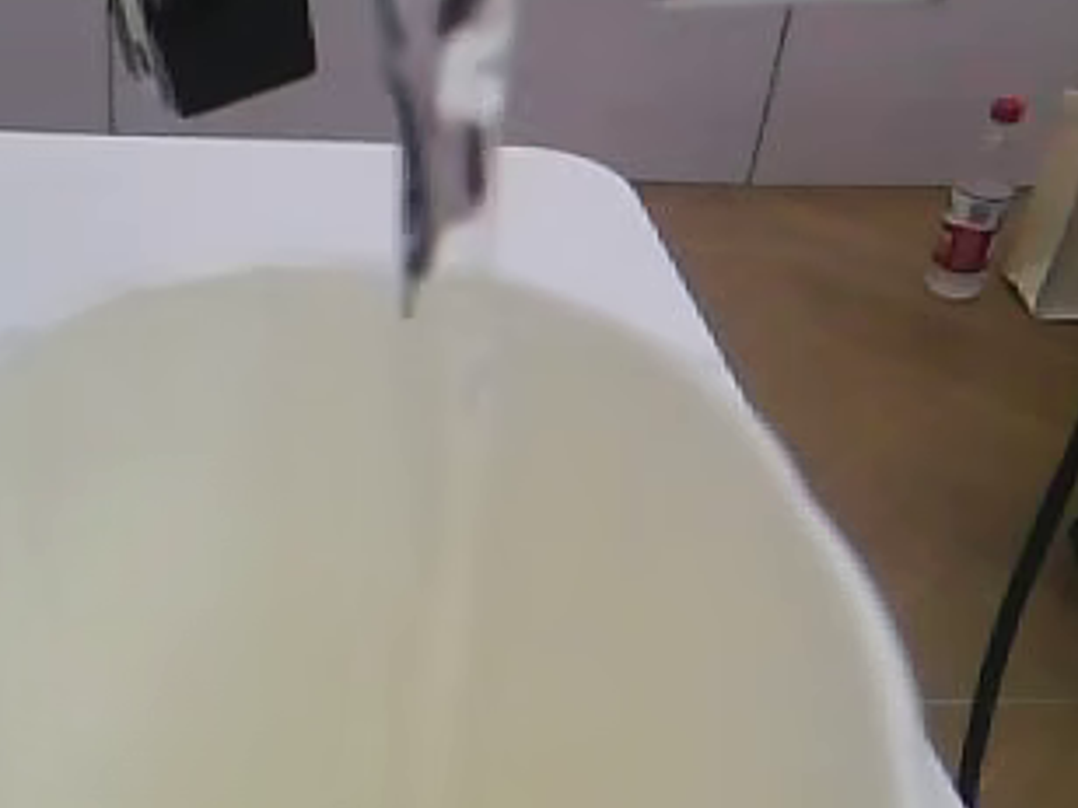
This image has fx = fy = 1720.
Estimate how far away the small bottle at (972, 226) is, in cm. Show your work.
Real size ≈ 26.0 cm
Endpoints: (950, 300), (1011, 99)
Size in the image = sqrt((1011 - 950)^2 + (300 - 99)^2) = 210 px
Distance = focal length * real size / size in the image = 1720 * 26.0 / 210 = 213.0 cm
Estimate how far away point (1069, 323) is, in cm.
207.4
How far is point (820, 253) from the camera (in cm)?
218.5
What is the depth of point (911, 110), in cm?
230.2
